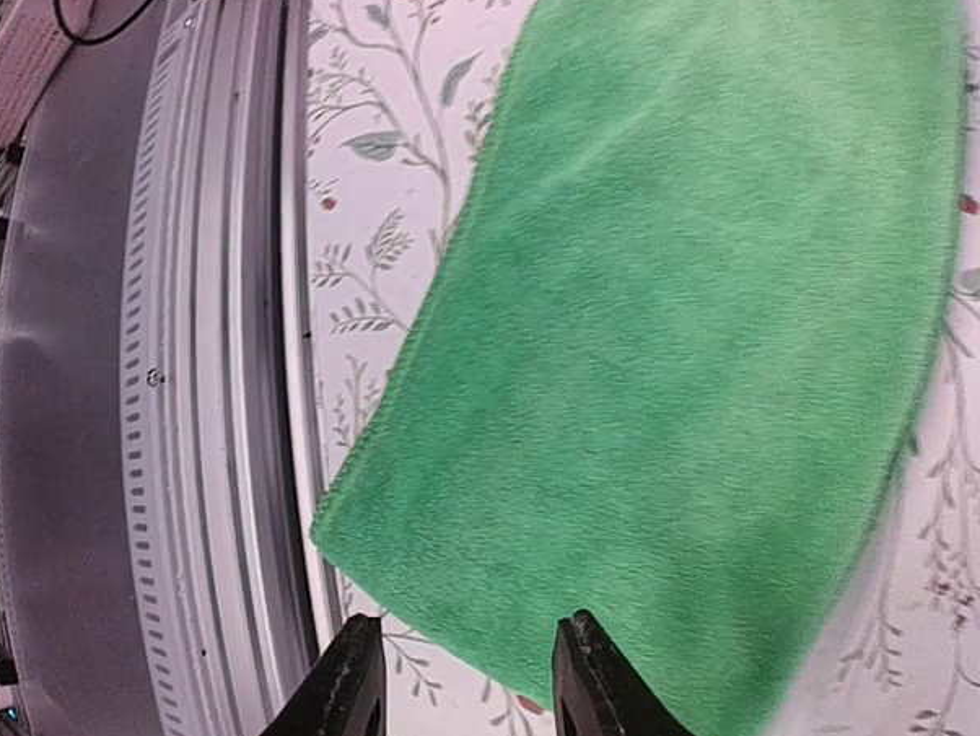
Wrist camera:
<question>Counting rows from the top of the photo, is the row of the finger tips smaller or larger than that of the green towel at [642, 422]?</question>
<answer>Larger</answer>
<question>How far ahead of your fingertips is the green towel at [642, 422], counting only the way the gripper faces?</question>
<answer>~2.5 inches</answer>
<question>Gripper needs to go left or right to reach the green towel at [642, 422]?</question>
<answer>Right</answer>
